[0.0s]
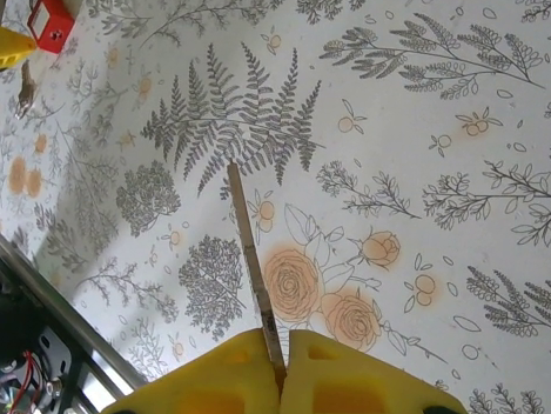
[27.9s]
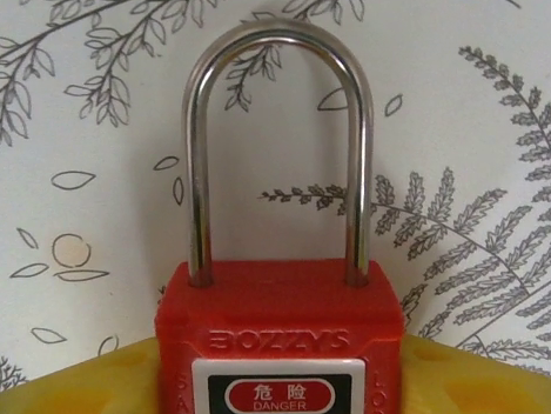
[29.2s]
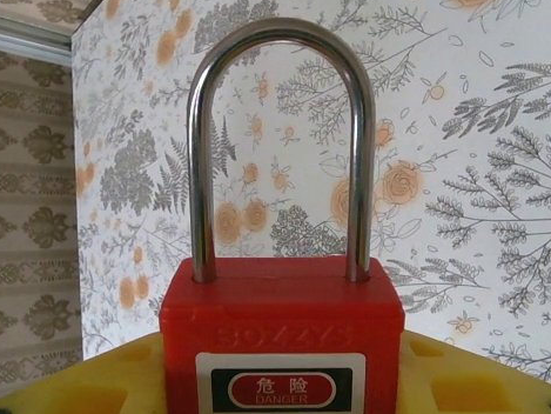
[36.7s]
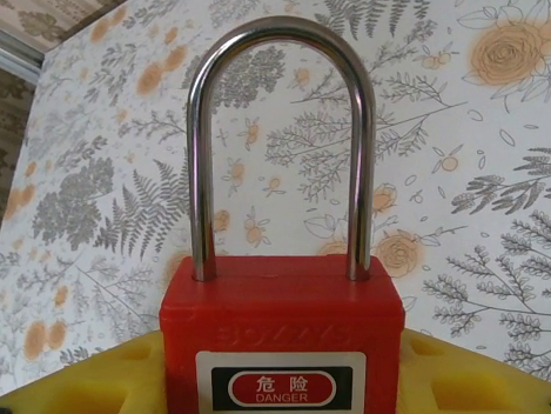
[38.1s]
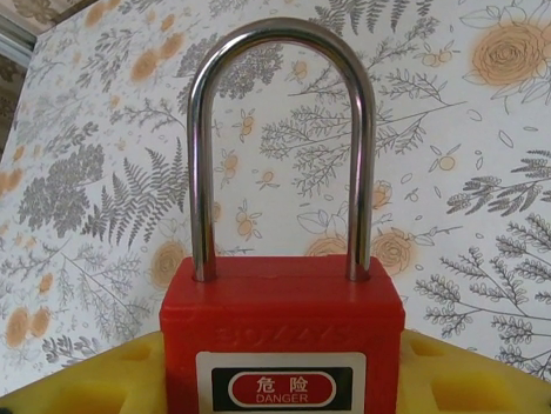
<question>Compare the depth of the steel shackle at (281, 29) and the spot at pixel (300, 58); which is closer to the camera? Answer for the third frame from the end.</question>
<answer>the steel shackle at (281, 29)</answer>
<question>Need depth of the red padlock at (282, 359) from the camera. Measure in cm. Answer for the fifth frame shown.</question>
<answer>8cm</answer>
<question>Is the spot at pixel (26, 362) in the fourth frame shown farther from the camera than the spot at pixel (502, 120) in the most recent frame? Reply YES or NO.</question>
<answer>YES</answer>
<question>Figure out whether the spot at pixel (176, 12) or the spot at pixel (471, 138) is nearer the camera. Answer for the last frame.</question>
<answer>the spot at pixel (471, 138)</answer>
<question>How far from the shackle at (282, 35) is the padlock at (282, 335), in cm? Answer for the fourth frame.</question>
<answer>5cm</answer>
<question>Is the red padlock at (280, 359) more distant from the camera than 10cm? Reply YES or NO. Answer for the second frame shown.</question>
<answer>NO</answer>
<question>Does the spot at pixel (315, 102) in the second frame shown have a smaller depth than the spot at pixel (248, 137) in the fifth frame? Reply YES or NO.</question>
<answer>YES</answer>
